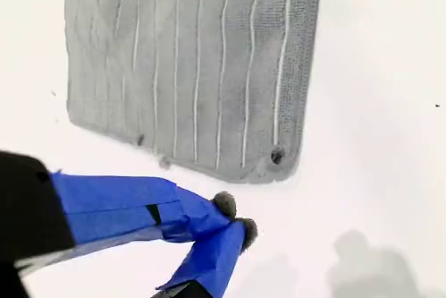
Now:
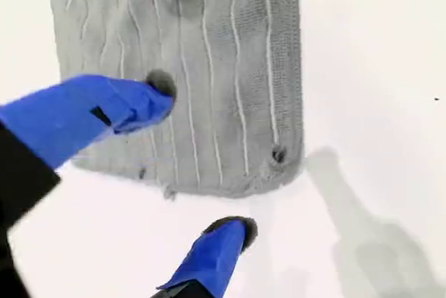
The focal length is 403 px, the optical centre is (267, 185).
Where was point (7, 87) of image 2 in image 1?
[5, 32]
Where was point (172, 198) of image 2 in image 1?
[167, 168]
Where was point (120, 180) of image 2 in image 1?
[116, 143]
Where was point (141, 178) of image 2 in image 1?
[139, 145]
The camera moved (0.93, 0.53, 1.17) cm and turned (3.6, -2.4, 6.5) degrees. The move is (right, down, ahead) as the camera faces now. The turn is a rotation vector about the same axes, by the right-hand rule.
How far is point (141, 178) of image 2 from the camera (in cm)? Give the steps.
In image 1: (139, 145)
Lens distortion: small
Corrected for the turn = (139, 145) rotated by (-3.6, 2.4, -6.5) degrees = (155, 184)
Parallax in x = 155 - 141 = 14 px
Pixels from centre = 155 - 267 = -112 px
Depth = (focal length × move right - pixels from centre × move ahead) / parallax = (403 × 0.93 - (-112) × 1.17) / 14 = (374.79 - (-131.04)) / 14 = 505.83 / 14 = 36.1 cm
